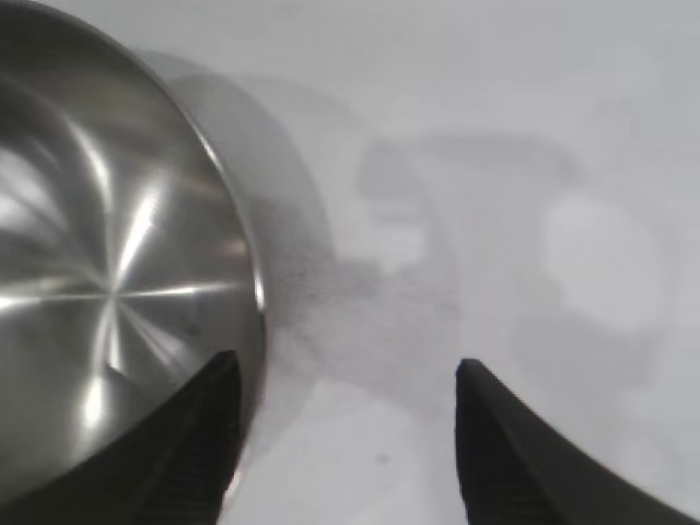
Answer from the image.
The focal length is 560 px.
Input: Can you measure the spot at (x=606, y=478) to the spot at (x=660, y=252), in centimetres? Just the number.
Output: 18.3
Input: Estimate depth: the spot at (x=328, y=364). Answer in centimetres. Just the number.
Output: 26.7
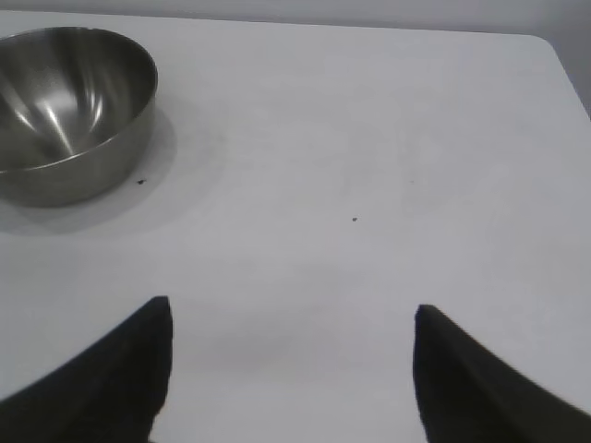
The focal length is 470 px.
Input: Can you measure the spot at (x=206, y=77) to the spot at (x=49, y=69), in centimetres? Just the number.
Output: 15.3
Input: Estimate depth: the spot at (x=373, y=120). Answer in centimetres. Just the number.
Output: 48.0
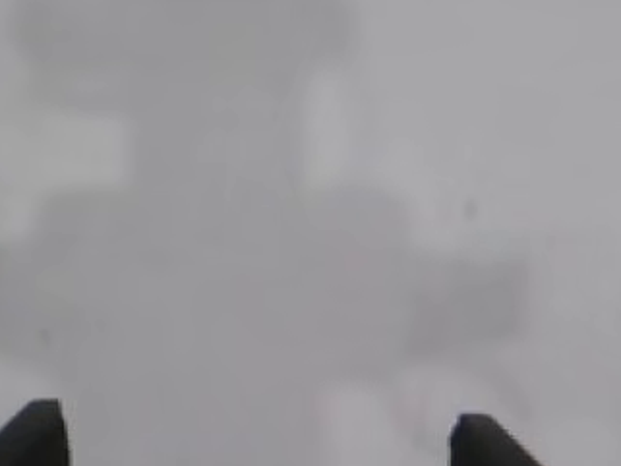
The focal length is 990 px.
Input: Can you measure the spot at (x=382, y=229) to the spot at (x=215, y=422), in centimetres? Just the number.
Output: 7.5
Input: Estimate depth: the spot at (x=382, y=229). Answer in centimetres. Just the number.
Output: 29.3
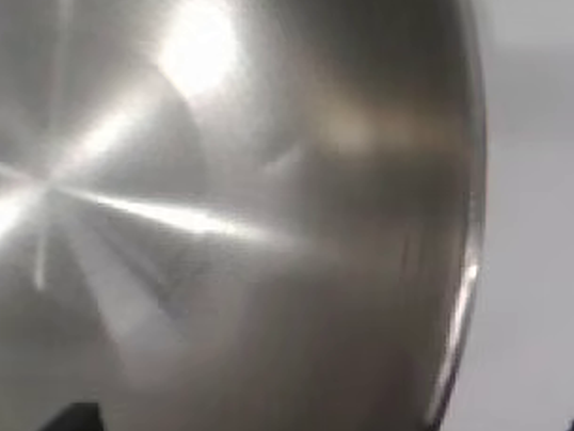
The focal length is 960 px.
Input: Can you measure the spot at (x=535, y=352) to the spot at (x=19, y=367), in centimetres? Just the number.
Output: 13.7
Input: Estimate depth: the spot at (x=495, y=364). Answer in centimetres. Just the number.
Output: 23.8
